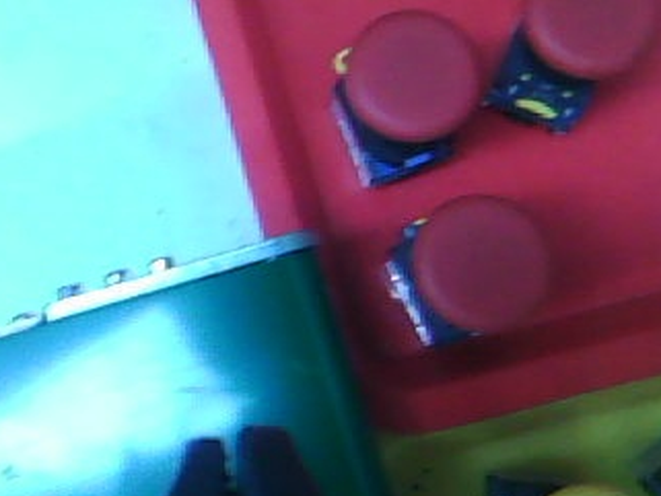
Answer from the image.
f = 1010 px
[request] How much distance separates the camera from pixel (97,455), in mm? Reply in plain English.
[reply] Pixel (97,455) is at a depth of 276 millimeters.
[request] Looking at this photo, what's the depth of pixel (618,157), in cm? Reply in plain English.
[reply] Measured from the camera, pixel (618,157) is 36.2 centimeters away.
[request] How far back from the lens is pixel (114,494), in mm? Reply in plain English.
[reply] Pixel (114,494) appears at a camera distance of 275 millimeters.
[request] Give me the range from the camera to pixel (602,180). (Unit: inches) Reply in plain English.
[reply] Pixel (602,180) has a depth from the camera of 14.2 inches.
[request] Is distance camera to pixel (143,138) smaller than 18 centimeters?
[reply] Nope.
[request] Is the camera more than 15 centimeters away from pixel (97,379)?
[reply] Yep.
